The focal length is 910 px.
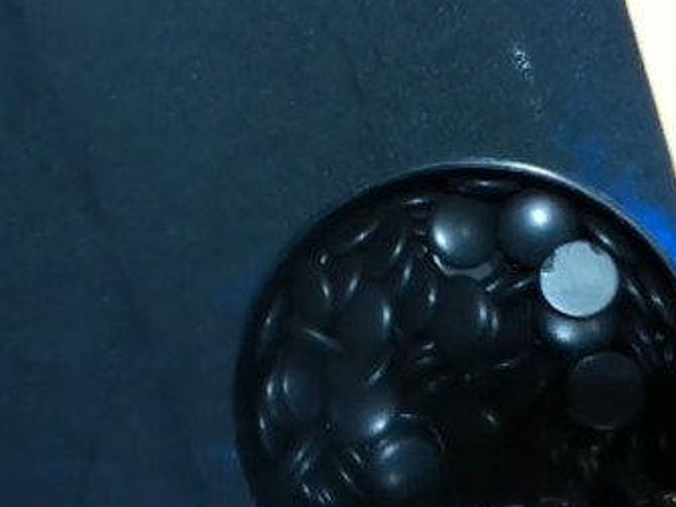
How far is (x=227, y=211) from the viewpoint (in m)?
0.298

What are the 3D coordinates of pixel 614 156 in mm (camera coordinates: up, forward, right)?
(30, 275, 85)

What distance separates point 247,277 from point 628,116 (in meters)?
0.130

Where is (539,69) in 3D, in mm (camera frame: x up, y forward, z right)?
(57, 278, 62)

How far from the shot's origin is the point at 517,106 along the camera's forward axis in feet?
0.917

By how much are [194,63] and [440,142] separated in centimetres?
8.2

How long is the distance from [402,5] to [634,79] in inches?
2.95

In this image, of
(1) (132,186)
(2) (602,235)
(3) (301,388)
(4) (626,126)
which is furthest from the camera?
(1) (132,186)

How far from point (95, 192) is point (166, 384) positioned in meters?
0.066

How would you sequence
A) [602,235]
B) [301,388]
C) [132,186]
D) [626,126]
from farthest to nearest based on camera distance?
[132,186]
[626,126]
[301,388]
[602,235]

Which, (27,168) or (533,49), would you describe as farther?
(27,168)

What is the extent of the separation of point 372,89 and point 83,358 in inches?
5.07

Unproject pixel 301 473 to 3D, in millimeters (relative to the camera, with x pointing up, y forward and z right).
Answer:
(-62, 257, -10)

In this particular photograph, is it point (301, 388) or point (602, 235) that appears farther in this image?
point (301, 388)

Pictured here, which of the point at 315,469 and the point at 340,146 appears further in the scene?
the point at 340,146

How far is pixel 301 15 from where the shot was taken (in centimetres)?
28.9

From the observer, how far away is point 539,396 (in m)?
0.243

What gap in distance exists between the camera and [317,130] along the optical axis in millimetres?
291

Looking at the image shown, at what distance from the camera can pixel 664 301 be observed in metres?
0.231

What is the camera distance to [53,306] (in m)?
0.310

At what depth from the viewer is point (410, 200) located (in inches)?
9.80

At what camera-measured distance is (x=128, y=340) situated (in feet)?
1.004

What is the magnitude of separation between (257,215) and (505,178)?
0.300 feet
